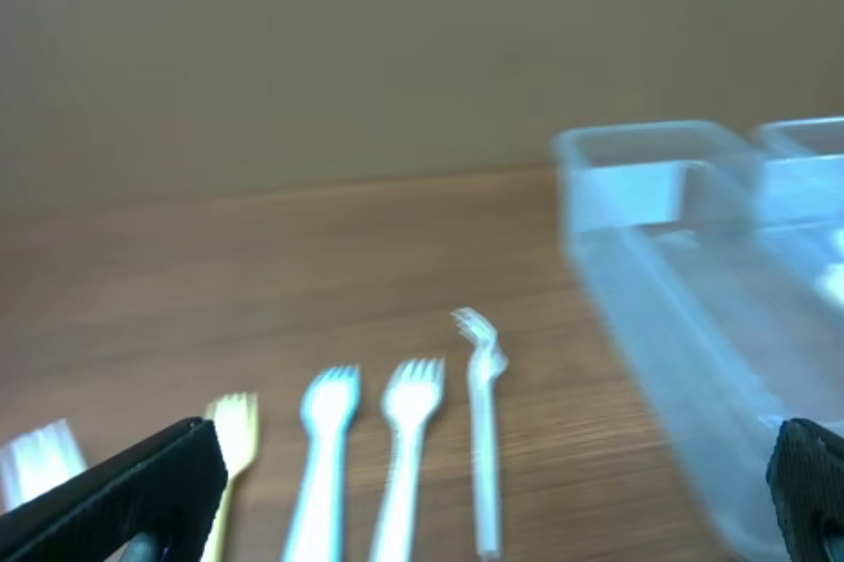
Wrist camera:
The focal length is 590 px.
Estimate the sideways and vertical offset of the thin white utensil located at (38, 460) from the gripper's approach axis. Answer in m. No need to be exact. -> It's 0.25 m to the left and 0.17 m down in the gripper's frame.
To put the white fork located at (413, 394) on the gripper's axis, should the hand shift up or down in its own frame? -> For pointing at the white fork located at (413, 394), the required vertical shift in the gripper frame is down.
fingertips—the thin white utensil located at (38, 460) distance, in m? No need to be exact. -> I'd put it at 0.34 m.
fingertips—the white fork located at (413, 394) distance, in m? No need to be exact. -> I'd put it at 0.26 m.
